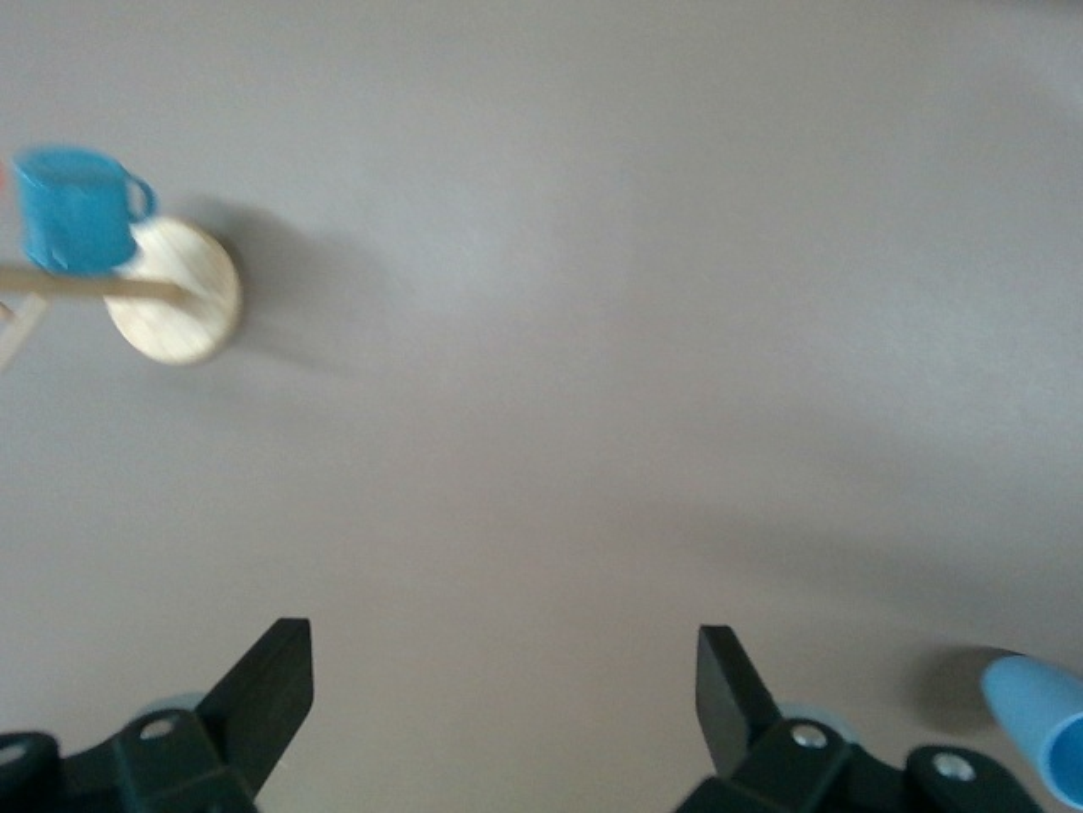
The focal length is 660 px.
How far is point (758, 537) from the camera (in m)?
0.577
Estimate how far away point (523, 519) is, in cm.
60.2
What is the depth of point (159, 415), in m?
0.638
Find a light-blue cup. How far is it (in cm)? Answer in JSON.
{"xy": [76, 195], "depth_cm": 45.2}
